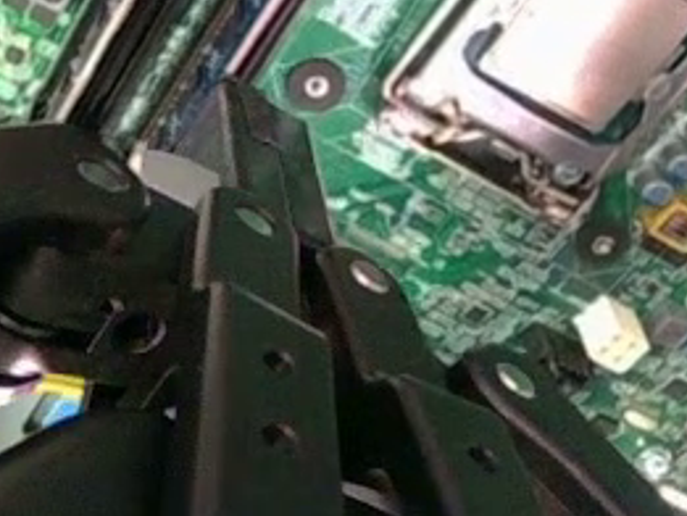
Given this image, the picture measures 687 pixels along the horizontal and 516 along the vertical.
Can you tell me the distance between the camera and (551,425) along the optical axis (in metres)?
0.12

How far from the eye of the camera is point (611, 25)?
0.21 m

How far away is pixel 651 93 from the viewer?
0.22m

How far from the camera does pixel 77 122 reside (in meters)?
0.21

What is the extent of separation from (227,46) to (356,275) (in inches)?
3.36

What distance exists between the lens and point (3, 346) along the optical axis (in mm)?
108

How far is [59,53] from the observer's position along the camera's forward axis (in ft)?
0.65

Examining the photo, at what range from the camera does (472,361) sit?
12.8cm

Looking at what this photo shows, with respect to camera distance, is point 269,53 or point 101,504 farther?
point 269,53

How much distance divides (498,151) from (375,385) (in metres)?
0.12

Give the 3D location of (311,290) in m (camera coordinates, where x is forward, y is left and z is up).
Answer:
(0.131, 0.004, -0.004)

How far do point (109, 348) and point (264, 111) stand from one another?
65 mm

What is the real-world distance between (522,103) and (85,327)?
0.13 meters

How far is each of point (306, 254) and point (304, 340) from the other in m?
0.03

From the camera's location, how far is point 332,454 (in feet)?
0.29

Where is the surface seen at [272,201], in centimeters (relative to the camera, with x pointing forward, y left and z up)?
(13.9, 1.0, 0.8)

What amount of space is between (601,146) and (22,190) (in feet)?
0.48

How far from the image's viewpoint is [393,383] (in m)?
0.11

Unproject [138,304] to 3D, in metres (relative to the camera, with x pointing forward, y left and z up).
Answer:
(0.112, 0.022, -0.005)

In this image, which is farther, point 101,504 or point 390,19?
point 390,19
